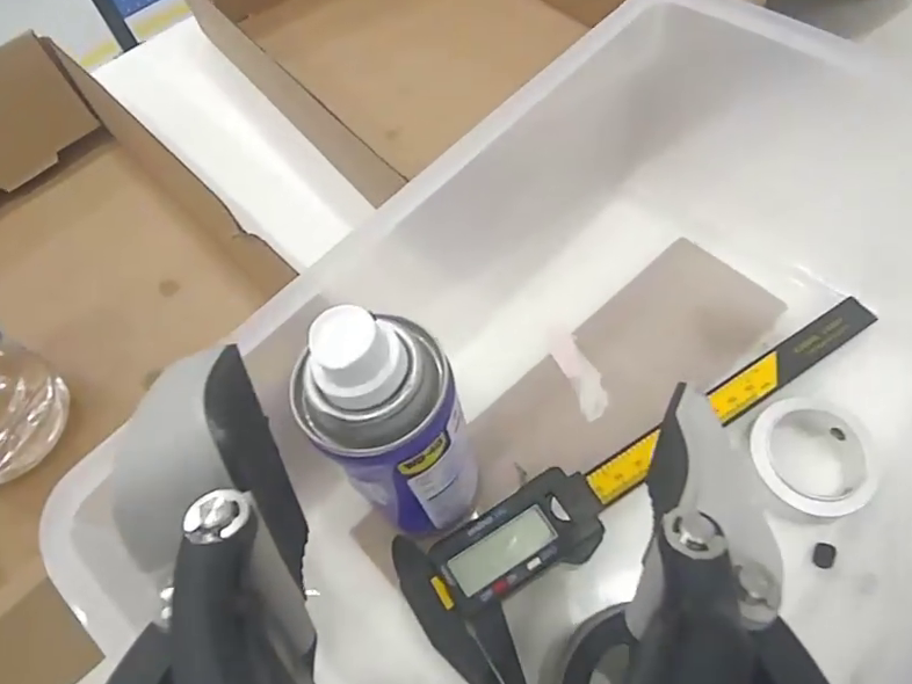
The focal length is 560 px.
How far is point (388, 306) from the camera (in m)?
0.22
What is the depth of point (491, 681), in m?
0.18
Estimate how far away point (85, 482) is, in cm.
14.9
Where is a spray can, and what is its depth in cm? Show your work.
Position in the image: (390, 428)
Endpoints: (342, 466), (449, 362)
Span in pixels = sqrt((449 - 342)^2 + (466 - 362)^2) = 149 px
Real span ≈ 4.1 cm
Distance = focal length * real span / span in pixels = 560 * 4.1 / 149 = 15.4 cm
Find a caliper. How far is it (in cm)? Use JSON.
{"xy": [587, 486], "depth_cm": 20.0}
